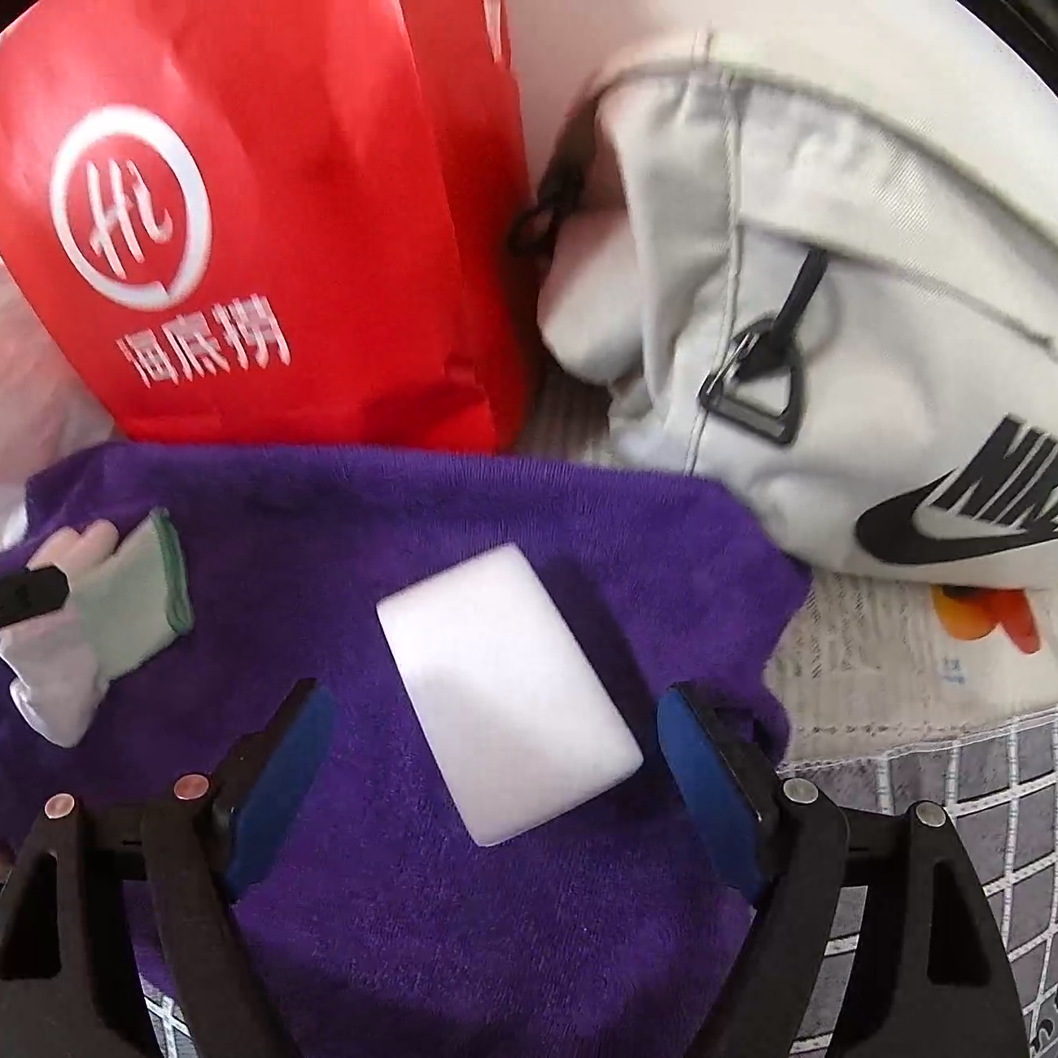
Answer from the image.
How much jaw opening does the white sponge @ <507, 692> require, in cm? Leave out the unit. 4.9
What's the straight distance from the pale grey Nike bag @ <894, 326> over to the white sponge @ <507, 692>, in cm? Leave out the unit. 15.2
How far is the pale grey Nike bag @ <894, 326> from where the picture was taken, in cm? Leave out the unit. 9.6
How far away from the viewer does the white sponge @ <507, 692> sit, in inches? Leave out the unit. 5.2
